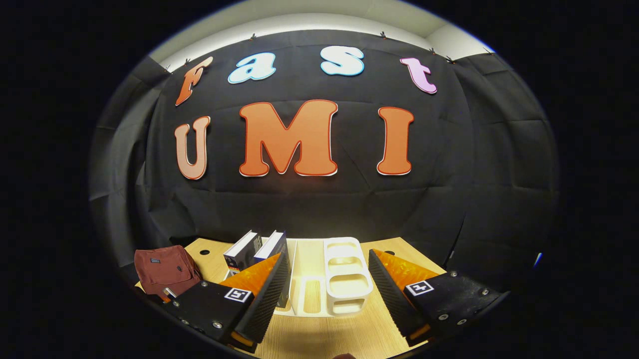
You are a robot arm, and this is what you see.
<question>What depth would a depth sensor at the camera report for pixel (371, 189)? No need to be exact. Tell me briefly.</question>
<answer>58 cm.</answer>
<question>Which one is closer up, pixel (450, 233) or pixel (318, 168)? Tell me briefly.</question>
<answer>Pixel (318, 168) is closer.</answer>
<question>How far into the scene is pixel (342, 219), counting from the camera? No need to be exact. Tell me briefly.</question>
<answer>Somewhere near 64 cm.</answer>
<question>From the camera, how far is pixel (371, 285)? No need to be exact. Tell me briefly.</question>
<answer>Close to 27 cm.</answer>
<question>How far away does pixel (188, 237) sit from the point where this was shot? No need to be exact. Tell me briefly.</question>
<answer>It's 61 cm away.</answer>
